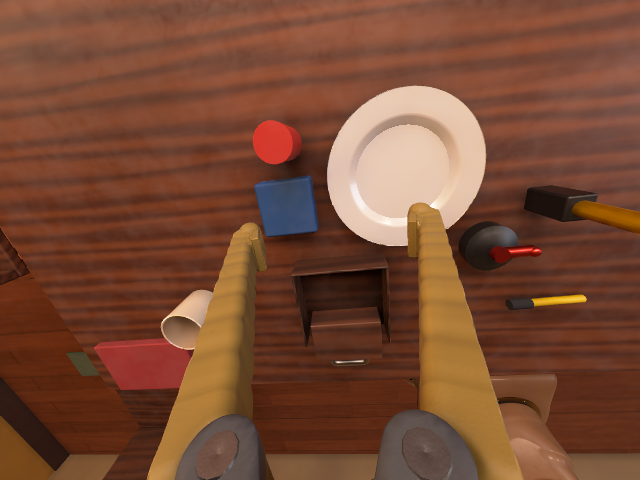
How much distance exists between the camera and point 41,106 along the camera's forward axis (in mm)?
404

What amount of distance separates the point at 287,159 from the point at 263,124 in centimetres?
5.4

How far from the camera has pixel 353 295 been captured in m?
0.502

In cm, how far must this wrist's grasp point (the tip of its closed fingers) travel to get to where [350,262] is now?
22.1

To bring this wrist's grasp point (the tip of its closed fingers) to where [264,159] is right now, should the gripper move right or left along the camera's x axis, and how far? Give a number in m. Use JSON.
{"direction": "left", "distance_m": 0.092}

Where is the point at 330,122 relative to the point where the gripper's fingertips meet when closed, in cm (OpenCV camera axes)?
(0.4, -18.8, 15.2)

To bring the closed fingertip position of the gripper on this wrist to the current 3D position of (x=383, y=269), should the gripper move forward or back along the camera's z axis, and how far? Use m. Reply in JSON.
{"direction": "forward", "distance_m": 0.212}

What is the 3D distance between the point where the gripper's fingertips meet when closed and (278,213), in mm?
204

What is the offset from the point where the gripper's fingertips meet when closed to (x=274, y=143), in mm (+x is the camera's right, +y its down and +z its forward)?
(-76, -125, 85)

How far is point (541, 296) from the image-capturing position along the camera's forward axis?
0.480 meters

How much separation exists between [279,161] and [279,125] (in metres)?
0.046

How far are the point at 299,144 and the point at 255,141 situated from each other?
8.2cm

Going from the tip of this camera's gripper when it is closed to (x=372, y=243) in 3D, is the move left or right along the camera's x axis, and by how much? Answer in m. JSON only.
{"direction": "right", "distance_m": 0.091}

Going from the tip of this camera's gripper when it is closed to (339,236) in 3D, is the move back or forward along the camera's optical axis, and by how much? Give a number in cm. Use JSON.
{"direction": "forward", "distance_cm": 22.6}

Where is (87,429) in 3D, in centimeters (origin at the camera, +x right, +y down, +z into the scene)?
(-218.3, 177.9, 217.0)

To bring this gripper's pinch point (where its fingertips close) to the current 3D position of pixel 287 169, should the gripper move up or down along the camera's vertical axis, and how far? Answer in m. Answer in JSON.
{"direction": "up", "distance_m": 0.119}

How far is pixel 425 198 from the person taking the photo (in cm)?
41.6

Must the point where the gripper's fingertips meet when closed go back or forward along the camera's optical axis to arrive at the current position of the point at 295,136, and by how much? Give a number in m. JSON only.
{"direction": "forward", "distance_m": 0.114}

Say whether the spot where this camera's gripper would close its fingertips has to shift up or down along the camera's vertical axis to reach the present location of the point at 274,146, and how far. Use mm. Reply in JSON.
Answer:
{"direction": "up", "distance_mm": 121}

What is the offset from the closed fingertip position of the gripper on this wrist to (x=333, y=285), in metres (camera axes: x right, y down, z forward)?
(0.015, 0.106, 0.262)
